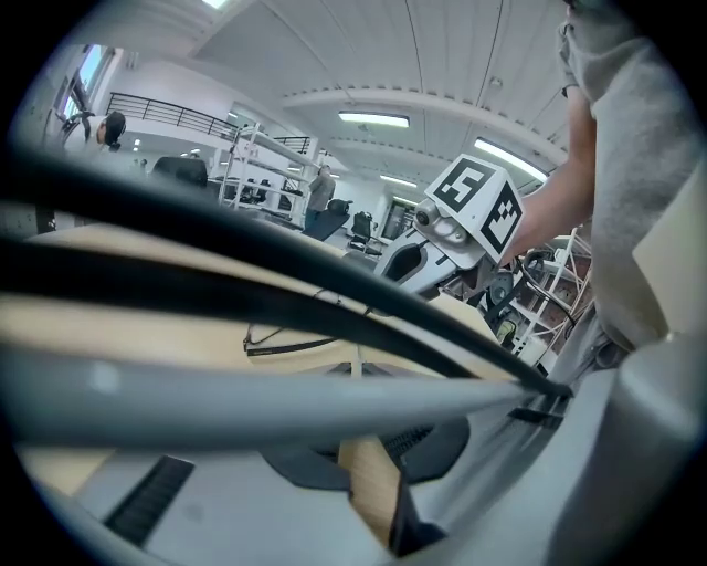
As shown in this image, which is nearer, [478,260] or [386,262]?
[478,260]

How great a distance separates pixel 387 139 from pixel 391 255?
4.324 metres

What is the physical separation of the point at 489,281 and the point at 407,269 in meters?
0.097

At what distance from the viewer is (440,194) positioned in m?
0.151

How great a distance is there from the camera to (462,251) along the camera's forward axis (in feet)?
0.461

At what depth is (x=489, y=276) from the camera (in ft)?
0.473

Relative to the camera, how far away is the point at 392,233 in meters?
4.790

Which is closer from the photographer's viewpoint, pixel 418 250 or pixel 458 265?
pixel 458 265

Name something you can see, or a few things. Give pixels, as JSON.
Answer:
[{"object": "glasses", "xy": [291, 338]}]

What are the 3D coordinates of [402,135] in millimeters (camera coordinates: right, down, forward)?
(934, -2958, 2696)

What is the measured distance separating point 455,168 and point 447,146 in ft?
12.333

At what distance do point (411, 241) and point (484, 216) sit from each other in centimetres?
8.8

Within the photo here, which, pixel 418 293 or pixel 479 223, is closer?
pixel 479 223

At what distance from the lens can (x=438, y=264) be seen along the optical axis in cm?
15.8

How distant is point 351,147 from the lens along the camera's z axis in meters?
3.767

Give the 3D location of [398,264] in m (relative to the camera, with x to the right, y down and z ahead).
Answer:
(0.052, -0.019, 0.204)

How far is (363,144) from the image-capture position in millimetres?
3597

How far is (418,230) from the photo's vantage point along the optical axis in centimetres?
18.7
